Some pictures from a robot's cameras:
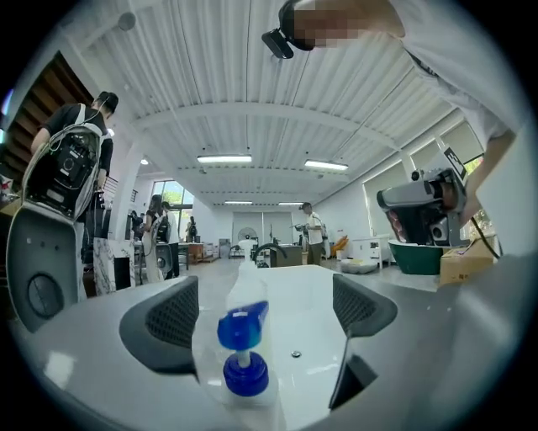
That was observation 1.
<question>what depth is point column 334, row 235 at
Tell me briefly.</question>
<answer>It's 16.6 feet away.</answer>
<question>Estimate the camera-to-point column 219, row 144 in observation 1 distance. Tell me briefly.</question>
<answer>Looks like 8.1 feet.</answer>
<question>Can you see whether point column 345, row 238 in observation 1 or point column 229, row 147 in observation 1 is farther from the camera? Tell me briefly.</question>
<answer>Point column 345, row 238 in observation 1 lies farther out.</answer>
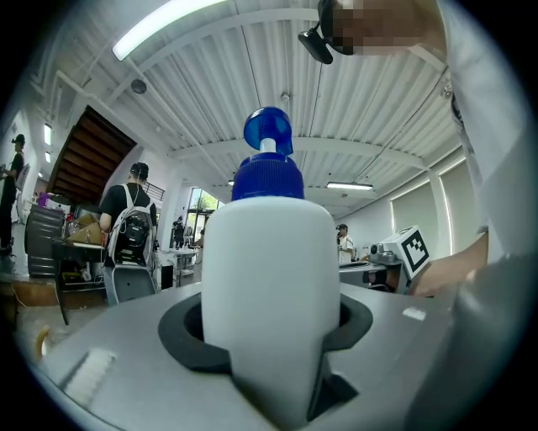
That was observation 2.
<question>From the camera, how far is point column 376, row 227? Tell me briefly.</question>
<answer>It's about 12.4 feet away.</answer>
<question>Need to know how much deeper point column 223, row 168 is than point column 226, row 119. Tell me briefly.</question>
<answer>by 4.6 feet</answer>
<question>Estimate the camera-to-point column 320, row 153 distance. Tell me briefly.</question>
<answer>It's 7.4 feet away.</answer>
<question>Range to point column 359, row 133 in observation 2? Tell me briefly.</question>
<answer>It's about 5.3 feet away.</answer>
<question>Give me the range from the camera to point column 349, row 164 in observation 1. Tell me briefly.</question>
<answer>It's 10.8 feet away.</answer>
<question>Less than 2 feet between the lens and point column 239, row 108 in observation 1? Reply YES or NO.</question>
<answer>NO</answer>
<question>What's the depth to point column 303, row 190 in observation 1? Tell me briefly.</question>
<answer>The depth is 17.2 feet.</answer>
